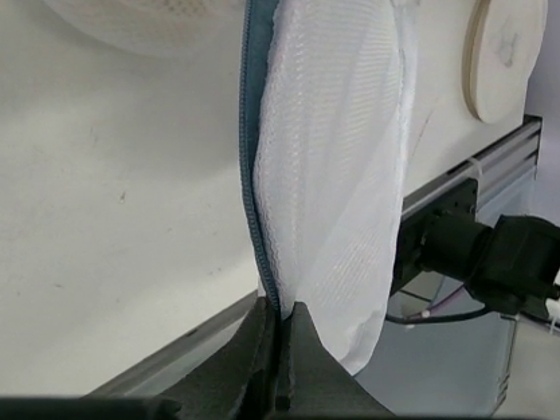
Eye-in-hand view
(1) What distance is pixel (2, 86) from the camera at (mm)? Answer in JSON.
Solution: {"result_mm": 243}
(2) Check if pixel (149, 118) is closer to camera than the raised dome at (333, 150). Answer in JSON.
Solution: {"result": false}
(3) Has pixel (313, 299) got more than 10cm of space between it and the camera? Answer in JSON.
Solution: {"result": true}
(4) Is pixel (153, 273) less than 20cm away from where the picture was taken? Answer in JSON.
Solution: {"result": false}
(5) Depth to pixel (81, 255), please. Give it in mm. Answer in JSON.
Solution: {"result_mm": 291}
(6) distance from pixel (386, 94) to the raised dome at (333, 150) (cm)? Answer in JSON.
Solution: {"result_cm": 3.2}
